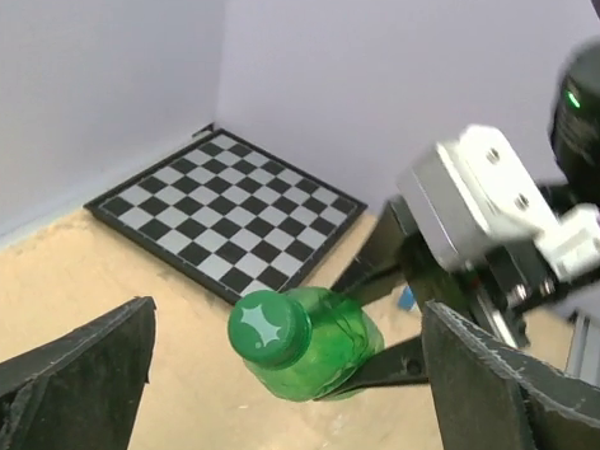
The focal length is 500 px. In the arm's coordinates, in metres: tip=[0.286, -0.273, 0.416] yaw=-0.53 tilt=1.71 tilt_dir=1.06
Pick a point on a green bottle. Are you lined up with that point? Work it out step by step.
Green bottle: at (304, 338)
Where the gripper would land, going straight down: below the picture
Error right in the picture ~ 0.016 m
Error up in the picture ~ 0.035 m
Picture right, in the arm's axes = (cos(yaw), sin(yaw)) = (cos(-0.53), sin(-0.53)) = (0.863, -0.506)
Picture up, in the arm's axes = (-sin(yaw), cos(yaw)) = (0.506, 0.863)
Move = error right * picture right + error up * picture up = 0.016 * (0.863, -0.506) + 0.035 * (0.506, 0.863) = (0.032, 0.022) m
New position = tip + move = (0.286, -0.273) + (0.032, 0.022) = (0.318, -0.251) m
Length of the move = sqrt(0.032**2 + 0.022**2) = 0.039 m
Lined up (within 0.02 m)? 0.039 >= 0.02, so no
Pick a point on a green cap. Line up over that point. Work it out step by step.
Green cap: at (268, 323)
Where the gripper would land, going straight down: below the picture
Error right in the picture ~ -0.001 m
Error up in the picture ~ 0.030 m
Picture right, in the arm's axes = (cos(yaw), sin(yaw)) = (cos(-0.53), sin(-0.53)) = (0.863, -0.506)
Picture up, in the arm's axes = (-sin(yaw), cos(yaw)) = (0.506, 0.863)
Move = error right * picture right + error up * picture up = -0.001 * (0.863, -0.506) + 0.030 * (0.506, 0.863) = (0.014, 0.026) m
New position = tip + move = (0.286, -0.273) + (0.014, 0.026) = (0.300, -0.247) m
Length of the move = sqrt(0.014**2 + 0.026**2) = 0.030 m
Already lined up (within 0.02 m)? 0.030 >= 0.02, so no
